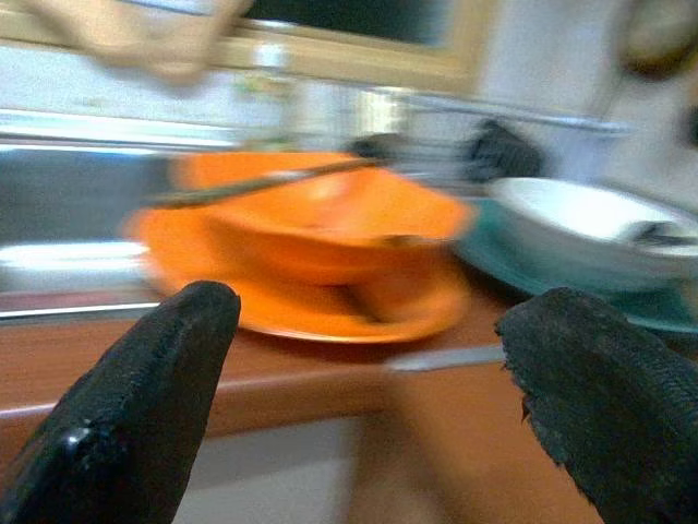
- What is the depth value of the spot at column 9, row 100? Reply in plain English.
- That's 600 mm.
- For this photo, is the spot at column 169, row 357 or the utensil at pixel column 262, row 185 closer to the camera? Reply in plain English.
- The closer one is the spot at column 169, row 357.
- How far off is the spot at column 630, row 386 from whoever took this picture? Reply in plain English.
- 65 mm from the camera.
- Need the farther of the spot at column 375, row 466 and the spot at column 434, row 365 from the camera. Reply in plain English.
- I think the spot at column 375, row 466.
